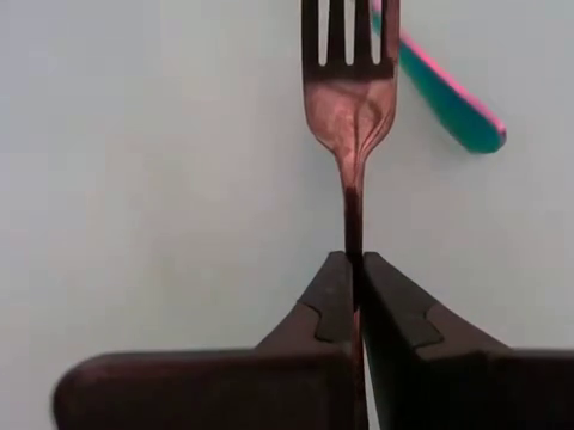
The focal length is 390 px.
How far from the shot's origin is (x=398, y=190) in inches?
5.69

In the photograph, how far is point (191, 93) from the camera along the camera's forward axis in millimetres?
153

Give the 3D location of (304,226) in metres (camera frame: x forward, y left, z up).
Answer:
(0.145, -0.007, -0.004)

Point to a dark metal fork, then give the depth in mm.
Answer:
(350, 120), 104 mm

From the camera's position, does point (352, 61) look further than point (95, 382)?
Yes

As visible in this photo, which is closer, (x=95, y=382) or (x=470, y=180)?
(x=95, y=382)

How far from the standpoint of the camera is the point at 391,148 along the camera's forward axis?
14.7 centimetres

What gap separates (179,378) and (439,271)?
0.124 m

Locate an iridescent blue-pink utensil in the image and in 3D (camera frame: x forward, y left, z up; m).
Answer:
(447,100), at (0.140, -0.060, 0.042)

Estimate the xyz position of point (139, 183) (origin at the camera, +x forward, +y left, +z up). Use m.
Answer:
(0.150, 0.055, 0.012)

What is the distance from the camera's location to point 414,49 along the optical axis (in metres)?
0.149

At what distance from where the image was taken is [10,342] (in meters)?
0.145

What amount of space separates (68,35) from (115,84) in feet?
0.092

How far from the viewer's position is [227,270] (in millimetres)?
145

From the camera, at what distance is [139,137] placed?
0.498ft

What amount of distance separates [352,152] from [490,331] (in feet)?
0.292

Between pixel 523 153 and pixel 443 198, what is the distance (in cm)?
3.7

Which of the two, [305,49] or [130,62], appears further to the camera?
[130,62]

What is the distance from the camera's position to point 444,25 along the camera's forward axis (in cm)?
15.1
